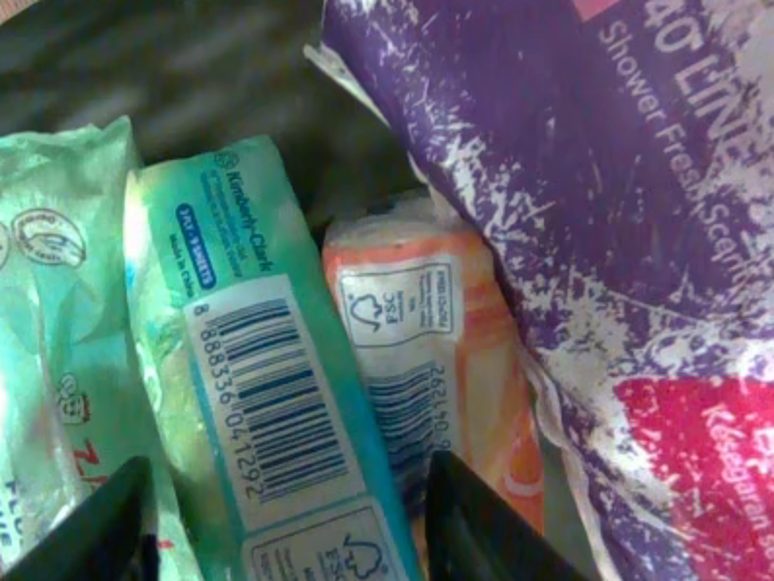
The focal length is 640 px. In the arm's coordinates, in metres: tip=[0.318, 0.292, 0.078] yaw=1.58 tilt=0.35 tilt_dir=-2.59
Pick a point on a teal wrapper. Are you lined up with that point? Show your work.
Teal wrapper: at (291, 507)
Going straight down, the gripper lands at: (290, 489)
Offset right in the picture: about 0.002 m
Offset up in the picture: about 0.003 m
Picture right, in the arm's axes = (cos(yaw), sin(yaw)) = (cos(1.58), sin(1.58)) = (-0.009, 1.000)
Picture up, in the arm's axes = (-sin(yaw), cos(yaw)) = (-1.000, -0.009)
Move = offset right * picture right + offset up * picture up = 0.002 * (-0.009, 1.000) + 0.003 * (-1.000, -0.009) = (-0.003, 0.002) m
New position = tip + move = (0.318, 0.292) + (-0.003, 0.002) = (0.315, 0.294) m
Distance to move = sqrt((-0.003)^2 + 0.002^2) = 0.004 m
Lined up (within 0.02 m)? 0.004 < 0.02, so yes
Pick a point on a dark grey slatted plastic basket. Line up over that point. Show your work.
Dark grey slatted plastic basket: at (162, 36)
Going straight down, the gripper lands at: (290, 489)
Offset right in the picture: about -0.040 m
Offset up in the picture: about 0.076 m
Picture right, in the arm's axes = (cos(yaw), sin(yaw)) = (cos(1.58), sin(1.58)) = (-0.009, 1.000)
Picture up, in the arm's axes = (-sin(yaw), cos(yaw)) = (-1.000, -0.009)
Move = offset right * picture right + offset up * picture up = -0.040 * (-0.009, 1.000) + 0.076 * (-1.000, -0.009) = (-0.076, -0.041) m
New position = tip + move = (0.318, 0.292) + (-0.076, -0.041) = (0.242, 0.251) m
Distance to move = sqrt((-0.076)^2 + (-0.041)^2) = 0.086 m
Already lined up (within 0.02 m)? 0.086 >= 0.02, so no
